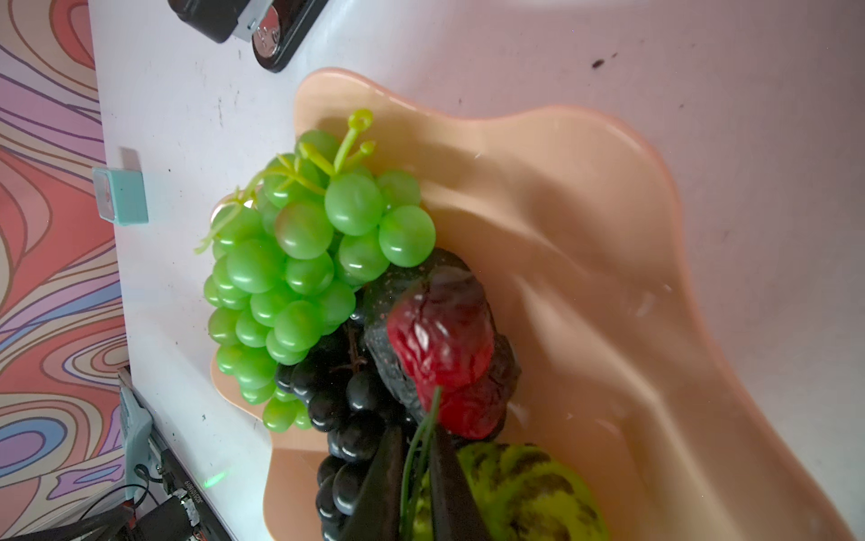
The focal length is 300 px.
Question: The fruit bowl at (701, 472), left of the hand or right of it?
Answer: Right.

